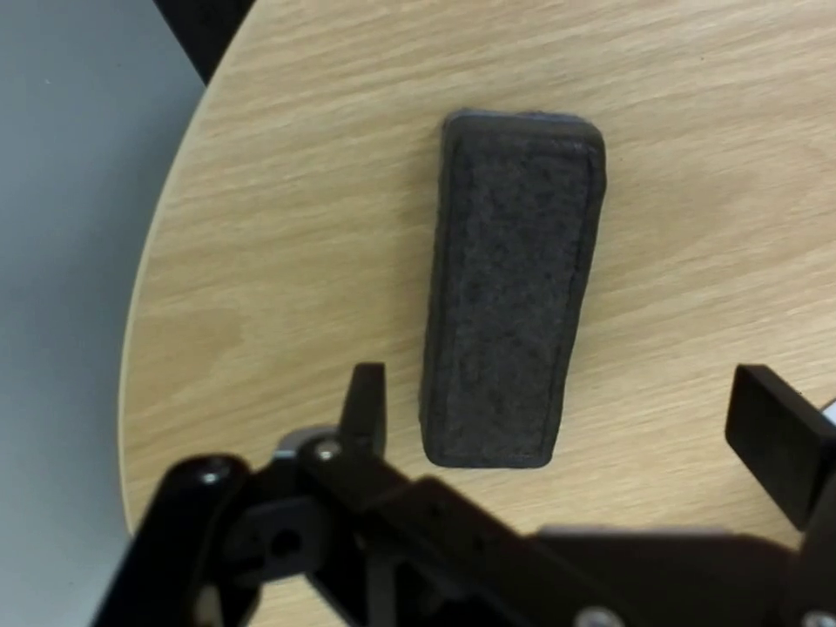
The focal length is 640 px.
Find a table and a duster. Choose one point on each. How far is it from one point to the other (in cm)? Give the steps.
Table: pixel (282, 262), depth ≈ 22.8 cm
Duster: pixel (513, 292), depth ≈ 21.4 cm
Offset across the image ≈ 8.1 cm
Depth offset = 22.8 - 21.4 = 1.4 cm
Total distance = √(offset across the image² + depth offset²) = √(8.1² + 1.4²) = 8.2 cm
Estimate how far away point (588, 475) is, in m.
0.28
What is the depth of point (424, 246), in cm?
22.8
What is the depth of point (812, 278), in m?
0.24
